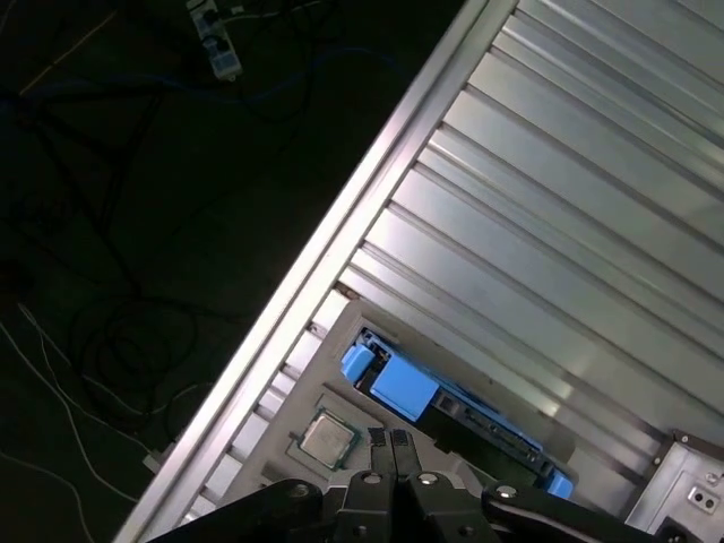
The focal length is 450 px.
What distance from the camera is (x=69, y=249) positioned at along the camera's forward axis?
1.19 meters

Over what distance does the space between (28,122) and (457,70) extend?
882 mm

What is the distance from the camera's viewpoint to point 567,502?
102mm

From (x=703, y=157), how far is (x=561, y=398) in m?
0.24

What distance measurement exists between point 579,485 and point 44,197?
4.533 ft

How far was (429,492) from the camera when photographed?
0.10 m

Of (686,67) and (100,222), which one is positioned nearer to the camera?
(686,67)

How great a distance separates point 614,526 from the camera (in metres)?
0.10

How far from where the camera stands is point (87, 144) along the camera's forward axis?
1.06 m

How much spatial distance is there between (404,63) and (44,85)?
977 millimetres

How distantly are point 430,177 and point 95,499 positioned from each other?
1313 millimetres

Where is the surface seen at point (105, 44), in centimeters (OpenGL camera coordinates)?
(-69.6, 63.2, -120.1)

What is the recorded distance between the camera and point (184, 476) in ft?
1.19

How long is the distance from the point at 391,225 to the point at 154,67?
3.752 ft

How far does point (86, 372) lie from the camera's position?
46.93 inches

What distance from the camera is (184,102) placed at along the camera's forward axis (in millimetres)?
1204

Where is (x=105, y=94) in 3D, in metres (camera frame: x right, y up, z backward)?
(-0.564, 0.403, -0.974)

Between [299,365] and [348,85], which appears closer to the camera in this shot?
[299,365]

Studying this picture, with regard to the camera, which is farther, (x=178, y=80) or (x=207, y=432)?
(x=178, y=80)

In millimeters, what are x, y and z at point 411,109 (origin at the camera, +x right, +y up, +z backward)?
(41, 140, -372)

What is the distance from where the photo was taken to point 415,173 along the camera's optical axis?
372mm
